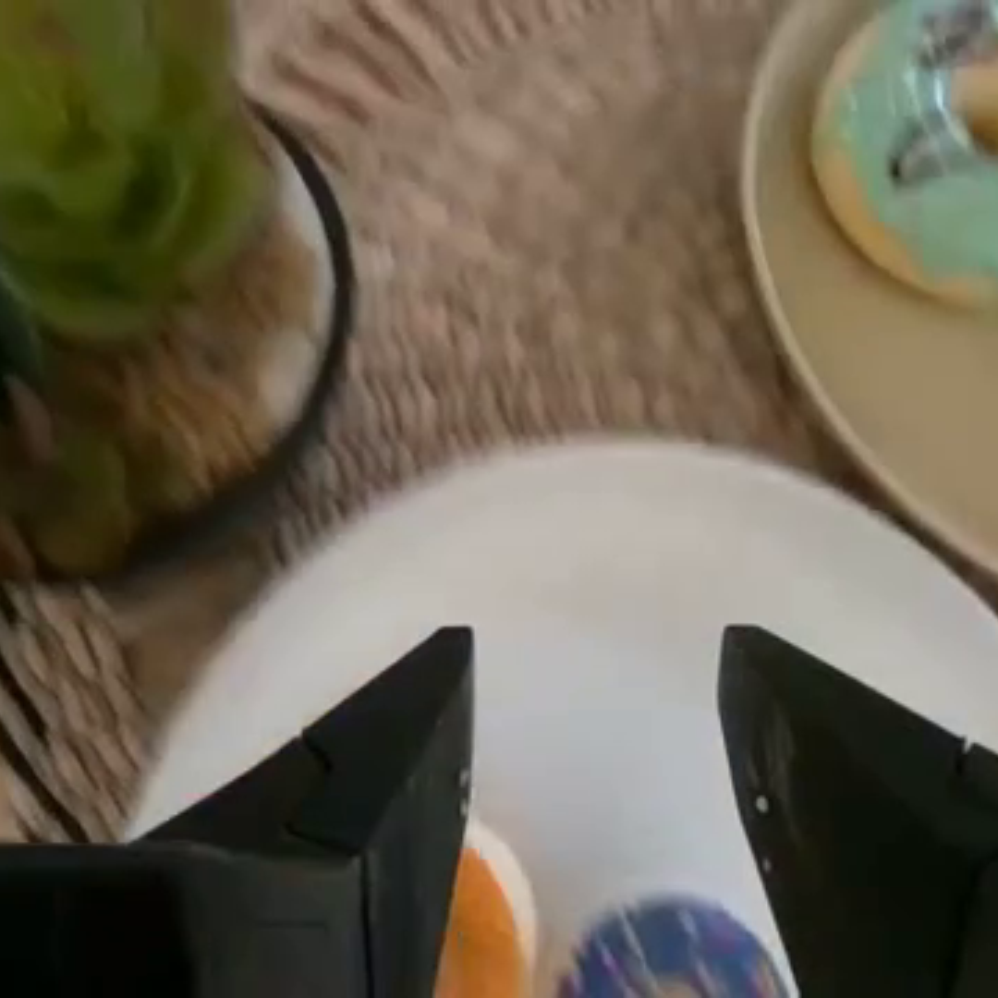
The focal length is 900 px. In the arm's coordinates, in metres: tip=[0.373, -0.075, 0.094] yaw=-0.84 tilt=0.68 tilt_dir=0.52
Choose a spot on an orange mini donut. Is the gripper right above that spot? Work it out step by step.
Orange mini donut: pixel (489, 930)
Spot straight below the gripper: (468, 723)
Offset right in the image: about 0.001 m
Offset up in the image: about -0.038 m
Image right, in the arm's axes = (cos(yaw), sin(yaw)) = (cos(-0.84), sin(-0.84)) = (0.667, -0.745)
Image up, in the arm's axes = (-sin(yaw), cos(yaw)) = (0.745, 0.667)
Move = offset right * image right + offset up * image up = 0.001 * (0.667, -0.745) + (-0.038) * (0.745, 0.667) = (-0.028, -0.026) m
Target = tip + move = (0.373, -0.075) + (-0.028, -0.026) = (0.345, -0.101) m
Distance to move = sqrt((-0.028)^2 + (-0.026)^2) = 0.038 m
Lined up (within 0.02 m)? 0.038 >= 0.02, so no
